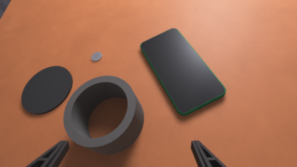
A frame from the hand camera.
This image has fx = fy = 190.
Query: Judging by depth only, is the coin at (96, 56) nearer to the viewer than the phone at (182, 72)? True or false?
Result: False.
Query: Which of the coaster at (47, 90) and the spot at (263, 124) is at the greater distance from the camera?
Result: Looks like the coaster at (47, 90).
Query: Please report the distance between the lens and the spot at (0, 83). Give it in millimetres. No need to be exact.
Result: Estimated at 363 mm.
